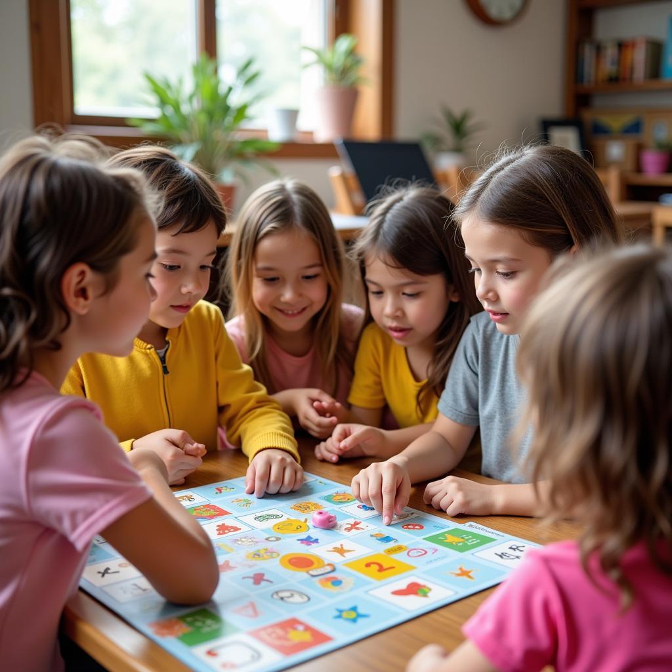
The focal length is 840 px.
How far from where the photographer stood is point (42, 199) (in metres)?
0.83

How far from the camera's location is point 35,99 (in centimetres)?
296

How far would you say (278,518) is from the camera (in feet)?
3.70

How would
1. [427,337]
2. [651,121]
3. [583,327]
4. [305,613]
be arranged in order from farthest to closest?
[651,121], [427,337], [305,613], [583,327]

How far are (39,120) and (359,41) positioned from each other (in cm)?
169

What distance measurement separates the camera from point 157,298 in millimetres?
1433

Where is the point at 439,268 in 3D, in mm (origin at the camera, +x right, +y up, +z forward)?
(204, 134, 1659)

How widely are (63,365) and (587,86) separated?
14.7 ft

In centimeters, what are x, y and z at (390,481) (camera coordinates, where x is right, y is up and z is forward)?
(8, -20, 115)

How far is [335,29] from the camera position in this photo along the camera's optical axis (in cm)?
399

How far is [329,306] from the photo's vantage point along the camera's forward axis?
5.94 ft

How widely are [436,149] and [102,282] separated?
3550 millimetres

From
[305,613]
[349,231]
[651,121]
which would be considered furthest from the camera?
[651,121]

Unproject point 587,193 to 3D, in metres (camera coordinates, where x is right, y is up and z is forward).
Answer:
(0.40, 0.22, 1.32)

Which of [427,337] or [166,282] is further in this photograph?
[427,337]

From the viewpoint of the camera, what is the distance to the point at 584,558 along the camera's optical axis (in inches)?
24.5

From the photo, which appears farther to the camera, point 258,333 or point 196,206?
point 258,333

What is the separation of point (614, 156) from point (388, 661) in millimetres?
4406

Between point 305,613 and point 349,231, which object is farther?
point 349,231

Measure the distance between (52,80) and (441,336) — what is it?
6.58 ft

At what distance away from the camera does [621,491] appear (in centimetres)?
61

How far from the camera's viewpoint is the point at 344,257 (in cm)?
180

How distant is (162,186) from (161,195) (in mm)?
29
